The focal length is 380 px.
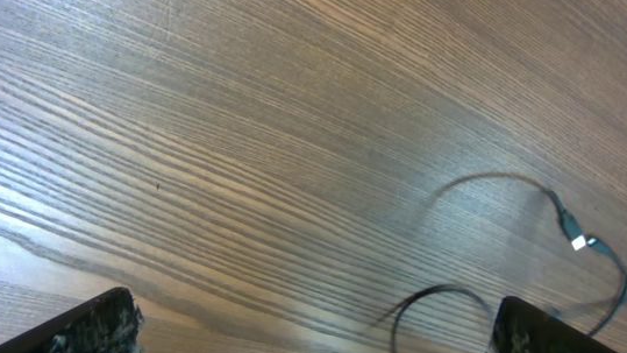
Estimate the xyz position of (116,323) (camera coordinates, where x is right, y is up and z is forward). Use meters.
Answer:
(-0.046, -0.034, 0.088)

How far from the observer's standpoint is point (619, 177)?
374mm

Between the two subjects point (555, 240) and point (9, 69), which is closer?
point (9, 69)

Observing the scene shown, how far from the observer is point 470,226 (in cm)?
35.3

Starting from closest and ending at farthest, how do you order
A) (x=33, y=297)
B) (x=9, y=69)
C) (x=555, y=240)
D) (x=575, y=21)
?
(x=9, y=69) < (x=33, y=297) < (x=575, y=21) < (x=555, y=240)

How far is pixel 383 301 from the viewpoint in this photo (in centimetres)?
35.9

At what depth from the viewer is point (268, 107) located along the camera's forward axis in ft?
0.916

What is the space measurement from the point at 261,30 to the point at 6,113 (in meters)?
0.174

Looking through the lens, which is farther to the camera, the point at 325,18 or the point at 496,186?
the point at 496,186

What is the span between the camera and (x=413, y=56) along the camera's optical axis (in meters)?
0.290

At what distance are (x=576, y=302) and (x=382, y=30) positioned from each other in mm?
381

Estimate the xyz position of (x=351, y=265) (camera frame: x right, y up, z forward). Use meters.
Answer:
(0.035, -0.080, 0.339)

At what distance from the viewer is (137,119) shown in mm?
263

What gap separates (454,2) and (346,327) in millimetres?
297

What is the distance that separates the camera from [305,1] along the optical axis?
0.858ft

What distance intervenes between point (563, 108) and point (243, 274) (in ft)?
1.048

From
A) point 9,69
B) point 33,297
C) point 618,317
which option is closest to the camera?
point 9,69

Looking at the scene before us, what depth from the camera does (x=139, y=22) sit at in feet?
0.803

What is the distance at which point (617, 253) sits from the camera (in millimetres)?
408

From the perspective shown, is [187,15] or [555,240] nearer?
[187,15]

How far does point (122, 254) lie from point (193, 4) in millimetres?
191

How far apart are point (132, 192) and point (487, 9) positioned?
0.305 metres

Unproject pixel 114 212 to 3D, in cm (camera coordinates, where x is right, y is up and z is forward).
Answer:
(-14.7, -2.7, 28.0)
